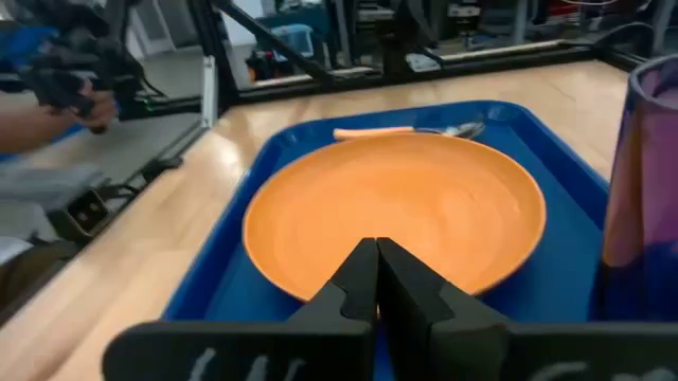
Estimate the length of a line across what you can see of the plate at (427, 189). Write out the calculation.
Actual span ~ 22.4 cm
Edges: (245, 221), (545, 209)
Span in the image = sqrt((545 - 245)**2 + (221 - 209)**2) = 300 px
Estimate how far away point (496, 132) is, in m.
0.433
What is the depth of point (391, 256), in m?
0.089
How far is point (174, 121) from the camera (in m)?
0.668
